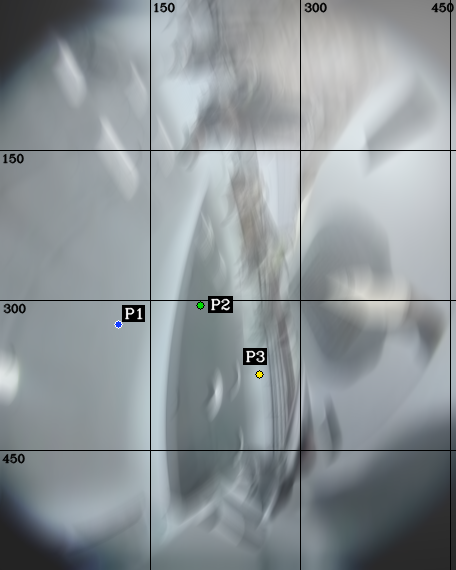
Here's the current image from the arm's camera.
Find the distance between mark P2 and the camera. approx. 543 cm
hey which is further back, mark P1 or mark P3 mark P3
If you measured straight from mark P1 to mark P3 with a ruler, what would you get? approx. 569 cm
